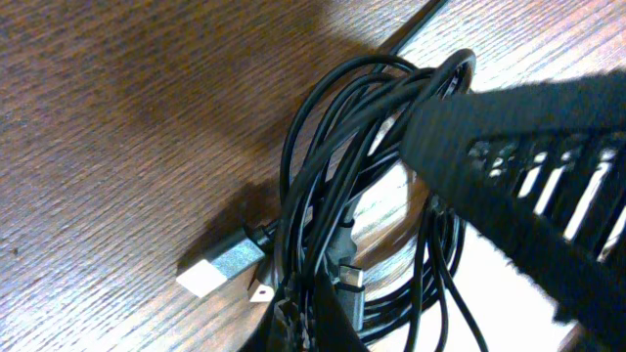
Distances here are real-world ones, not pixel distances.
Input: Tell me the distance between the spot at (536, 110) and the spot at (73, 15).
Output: Going straight from the spot at (536, 110) to the spot at (73, 15) covers 10.3 centimeters.
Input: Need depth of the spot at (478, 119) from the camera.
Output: Measured from the camera, the spot at (478, 119) is 6.7 centimeters away.
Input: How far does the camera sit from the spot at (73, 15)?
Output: Along the camera's viewing axis, the spot at (73, 15) is 7.4 centimeters out.
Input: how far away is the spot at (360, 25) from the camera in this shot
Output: In camera coordinates, the spot at (360, 25) has a depth of 10.8 centimeters.
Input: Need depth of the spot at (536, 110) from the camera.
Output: Looking through the camera, the spot at (536, 110) is about 6.1 centimeters away.
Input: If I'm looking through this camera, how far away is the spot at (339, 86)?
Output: The estimated depth of the spot at (339, 86) from the camera is 11.1 centimeters.
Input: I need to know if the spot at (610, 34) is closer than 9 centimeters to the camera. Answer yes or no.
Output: No
